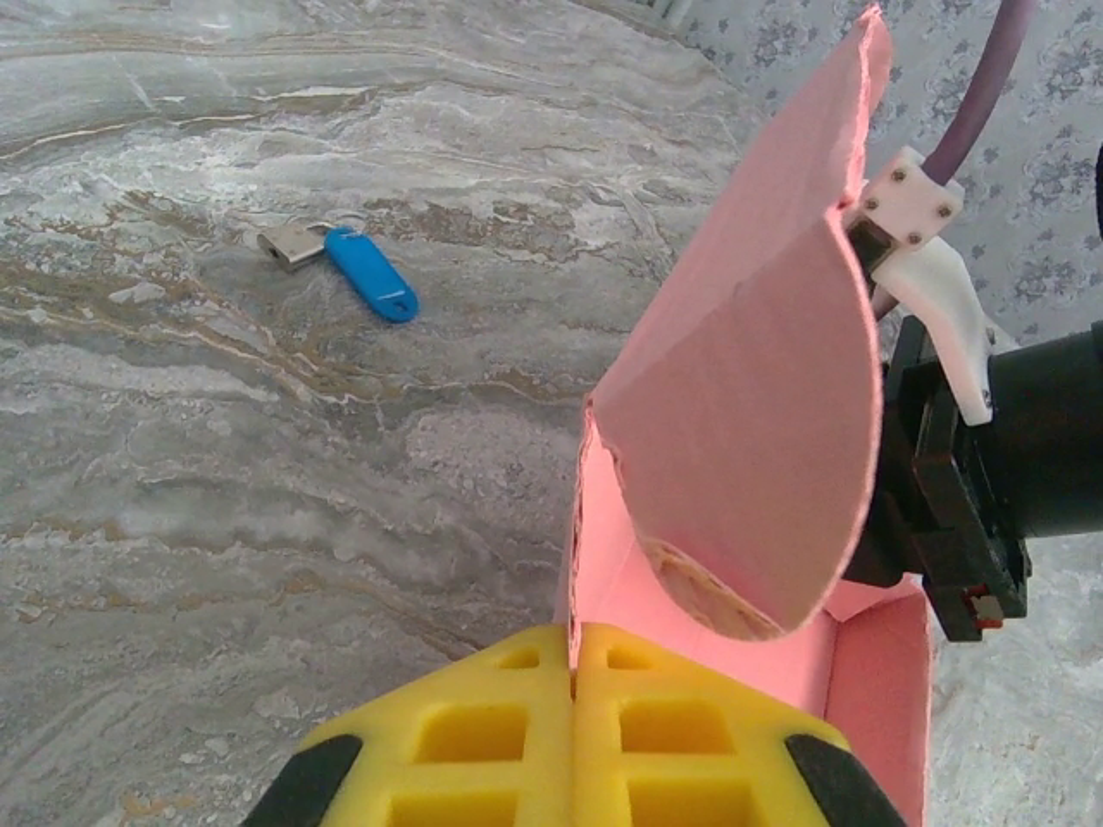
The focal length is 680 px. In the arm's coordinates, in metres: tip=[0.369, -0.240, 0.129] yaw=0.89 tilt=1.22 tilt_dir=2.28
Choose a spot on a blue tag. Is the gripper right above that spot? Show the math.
Blue tag: at (371, 276)
Spot straight below the gripper: (569, 668)
Offset right in the picture: about -0.040 m
Offset up in the picture: about 0.185 m
Picture right, in the arm's axes = (cos(yaw), sin(yaw)) = (cos(0.89), sin(0.89)) = (0.629, 0.777)
Picture up, in the arm's axes = (-sin(yaw), cos(yaw)) = (-0.777, 0.629)
Move = offset right * picture right + offset up * picture up = -0.040 * (0.629, 0.777) + 0.185 * (-0.777, 0.629) = (-0.169, 0.085) m
Target = tip + move = (0.369, -0.240) + (-0.169, 0.085) = (0.200, -0.155) m
Distance to move = sqrt((-0.169)^2 + 0.085^2) = 0.189 m
Lined up (within 0.02 m)? 0.189 >= 0.02, so no
